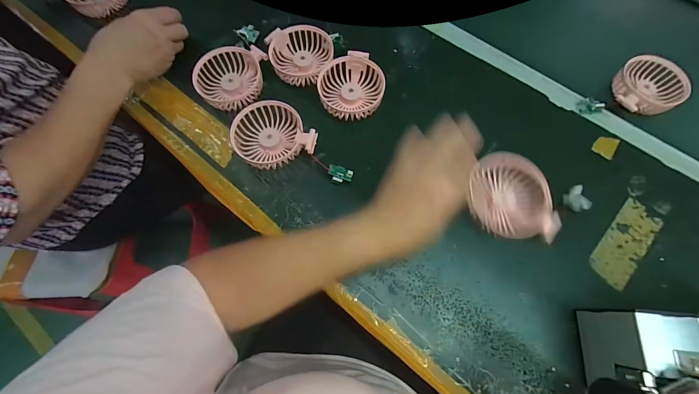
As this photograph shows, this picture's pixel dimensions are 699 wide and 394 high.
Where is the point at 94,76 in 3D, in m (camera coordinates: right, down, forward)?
(-0.308, -0.145, 0.366)

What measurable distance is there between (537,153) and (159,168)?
0.727 metres

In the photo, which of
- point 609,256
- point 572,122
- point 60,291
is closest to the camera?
point 609,256

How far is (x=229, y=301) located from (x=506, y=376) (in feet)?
0.985

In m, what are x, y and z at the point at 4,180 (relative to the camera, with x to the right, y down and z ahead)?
(-0.356, -0.017, 0.313)

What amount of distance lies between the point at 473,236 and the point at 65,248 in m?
0.649

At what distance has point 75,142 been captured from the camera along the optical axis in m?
0.365

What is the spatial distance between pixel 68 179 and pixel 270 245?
0.259m

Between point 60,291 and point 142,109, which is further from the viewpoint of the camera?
point 60,291

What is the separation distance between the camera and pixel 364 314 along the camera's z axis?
33.8 centimetres

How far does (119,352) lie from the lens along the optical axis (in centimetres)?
20.5

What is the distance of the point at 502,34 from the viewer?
0.893 meters

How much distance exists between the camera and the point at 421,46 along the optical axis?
1.518 feet

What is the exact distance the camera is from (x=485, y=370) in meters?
0.317

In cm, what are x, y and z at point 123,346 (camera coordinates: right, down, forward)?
(-15.6, 10.3, 21.0)

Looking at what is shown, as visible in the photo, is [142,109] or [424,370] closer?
[424,370]

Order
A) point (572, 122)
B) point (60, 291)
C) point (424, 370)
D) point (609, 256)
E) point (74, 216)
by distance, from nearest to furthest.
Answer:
point (424, 370) < point (609, 256) < point (572, 122) < point (74, 216) < point (60, 291)

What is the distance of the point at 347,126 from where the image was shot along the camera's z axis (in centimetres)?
42.3

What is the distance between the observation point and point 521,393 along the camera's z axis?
310 millimetres

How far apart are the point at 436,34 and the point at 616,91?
27.4 cm

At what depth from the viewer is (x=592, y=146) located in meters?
0.401

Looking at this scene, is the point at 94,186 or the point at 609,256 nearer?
the point at 609,256

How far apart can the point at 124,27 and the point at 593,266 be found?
627mm
